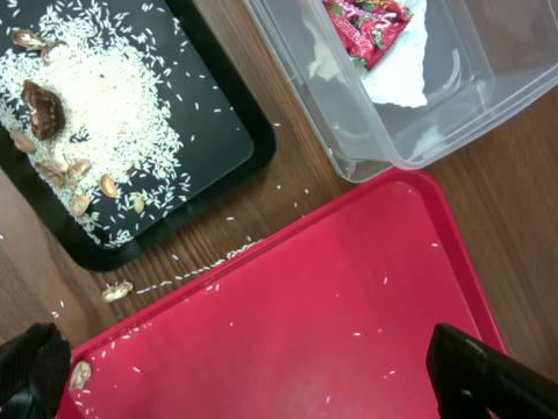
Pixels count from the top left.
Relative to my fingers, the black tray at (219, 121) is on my left.
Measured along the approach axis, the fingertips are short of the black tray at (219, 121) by 26.4 cm.
